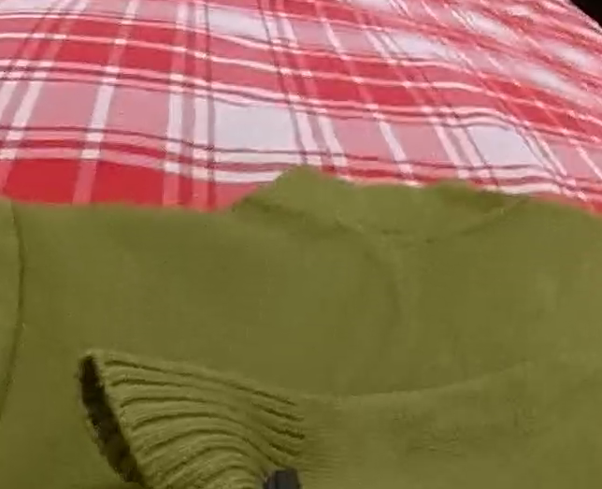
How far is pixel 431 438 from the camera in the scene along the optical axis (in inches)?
6.32

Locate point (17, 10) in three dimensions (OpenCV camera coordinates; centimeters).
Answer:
(-19.3, -17.5, 34.9)

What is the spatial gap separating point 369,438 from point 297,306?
5.2 centimetres

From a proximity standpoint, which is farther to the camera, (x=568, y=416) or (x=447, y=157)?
(x=447, y=157)

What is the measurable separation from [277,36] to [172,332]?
0.301 m

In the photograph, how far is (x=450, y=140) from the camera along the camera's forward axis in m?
0.339

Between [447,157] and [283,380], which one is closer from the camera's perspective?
[283,380]

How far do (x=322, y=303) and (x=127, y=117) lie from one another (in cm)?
14.1

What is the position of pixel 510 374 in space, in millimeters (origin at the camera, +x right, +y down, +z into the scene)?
(75, 43, 190)

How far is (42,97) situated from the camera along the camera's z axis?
26.1 cm

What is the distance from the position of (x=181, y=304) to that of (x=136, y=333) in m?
0.019

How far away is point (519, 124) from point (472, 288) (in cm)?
22.2

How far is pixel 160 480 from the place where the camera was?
0.314 feet

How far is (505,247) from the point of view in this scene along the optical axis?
9.81 inches

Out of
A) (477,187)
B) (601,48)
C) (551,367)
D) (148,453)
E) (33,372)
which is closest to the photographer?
(148,453)

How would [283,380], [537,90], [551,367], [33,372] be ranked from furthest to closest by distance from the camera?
[537,90] → [551,367] → [283,380] → [33,372]

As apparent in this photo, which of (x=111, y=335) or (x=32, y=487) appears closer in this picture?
(x=32, y=487)

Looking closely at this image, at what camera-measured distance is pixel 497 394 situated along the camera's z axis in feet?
0.597

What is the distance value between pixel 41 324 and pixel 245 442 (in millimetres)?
74

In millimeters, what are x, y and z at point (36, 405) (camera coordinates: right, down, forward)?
(-67, 39, 130)

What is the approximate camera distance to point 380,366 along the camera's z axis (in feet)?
0.582

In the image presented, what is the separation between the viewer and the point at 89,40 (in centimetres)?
32.5

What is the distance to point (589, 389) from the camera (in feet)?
0.638
